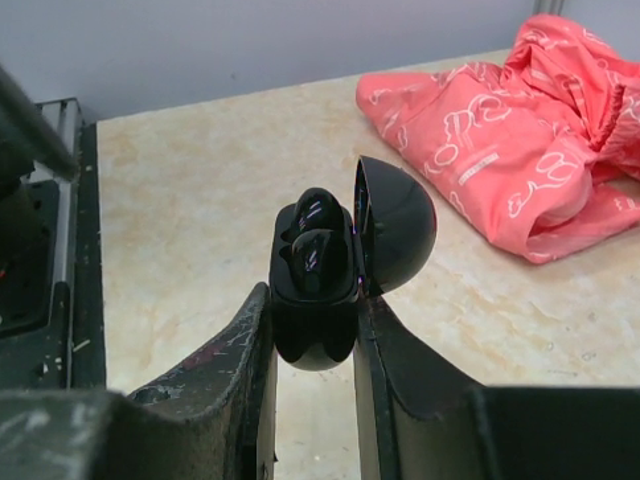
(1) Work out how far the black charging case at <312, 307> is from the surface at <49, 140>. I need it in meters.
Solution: 0.071
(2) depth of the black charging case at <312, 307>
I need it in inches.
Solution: 4.4
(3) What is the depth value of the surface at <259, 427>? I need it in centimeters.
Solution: 9.7
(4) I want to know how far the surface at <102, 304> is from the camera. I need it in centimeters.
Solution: 41.1
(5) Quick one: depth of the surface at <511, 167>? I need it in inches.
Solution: 17.0
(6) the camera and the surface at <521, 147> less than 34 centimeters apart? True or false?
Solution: false
